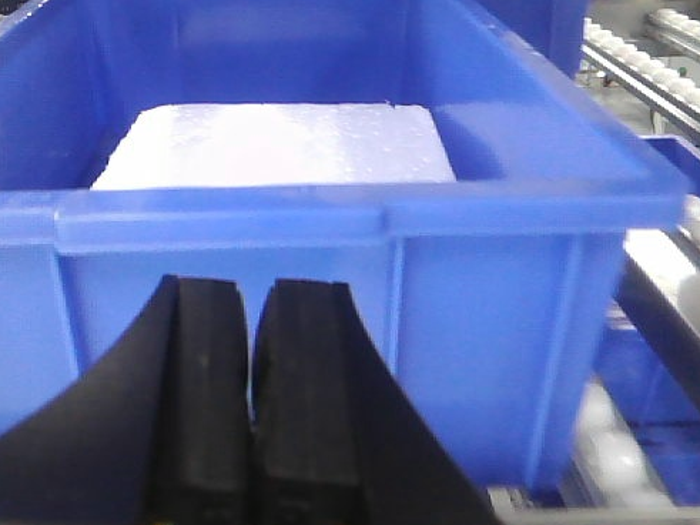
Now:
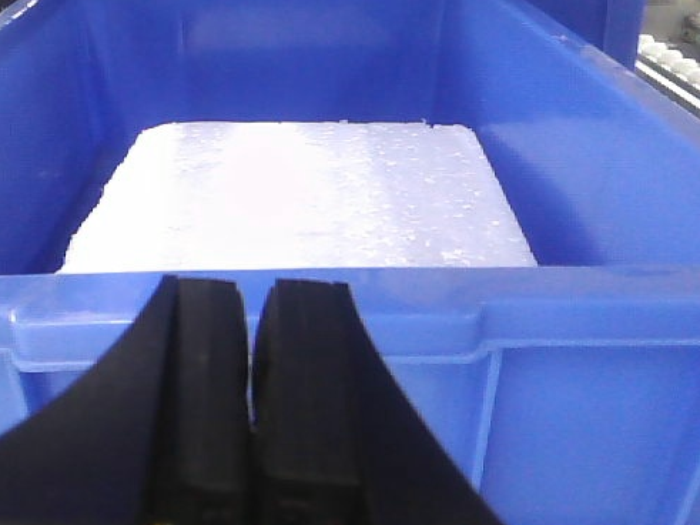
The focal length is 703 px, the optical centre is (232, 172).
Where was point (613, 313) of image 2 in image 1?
[477, 210]
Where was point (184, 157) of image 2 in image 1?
[179, 133]
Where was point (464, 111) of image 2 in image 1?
[422, 94]
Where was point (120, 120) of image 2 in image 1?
[121, 104]
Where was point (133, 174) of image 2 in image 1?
[134, 146]
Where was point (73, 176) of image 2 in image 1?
[80, 153]
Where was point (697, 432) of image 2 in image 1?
[557, 311]
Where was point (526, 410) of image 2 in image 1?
[426, 290]
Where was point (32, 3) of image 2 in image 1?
[45, 0]
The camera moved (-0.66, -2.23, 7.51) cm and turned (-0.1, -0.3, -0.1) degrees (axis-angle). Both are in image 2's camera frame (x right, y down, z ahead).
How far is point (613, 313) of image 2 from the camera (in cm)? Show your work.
Match in image 1: (477, 210)
Lens distortion: small
Corrected for the turn = (477, 210) rotated by (0.1, 0.3, 0.1) degrees = (481, 209)
Disparity in x = 481 - 613 = -132 px
Pixels from centre = 481 - 232 = 249 px
Depth = (focal length * move right - pixels from centre * move ahead) / disparity = (703 * (-0.66) - 249 * 7.51) / (-132) = (-463.98 - 1869.99) / (-132) = -2333.97 / (-132) = 17.7 cm
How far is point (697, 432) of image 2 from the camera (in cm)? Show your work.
Match in image 1: (557, 311)
Lens distortion: small
Corrected for the turn = (557, 311) rotated by (0.1, 0.3, 0.1) degrees = (561, 311)
Disparity in x = 561 - 697 = -136 px
Pixels from centre = 561 - 232 = 329 px
Depth = (focal length * move right - pixels from centre * move ahead) / disparity = (703 * (-0.66) - 329 * 7.51) / (-136) = (-463.98 - 2470.79) / (-136) = -2934.77 / (-136) = 21.6 cm
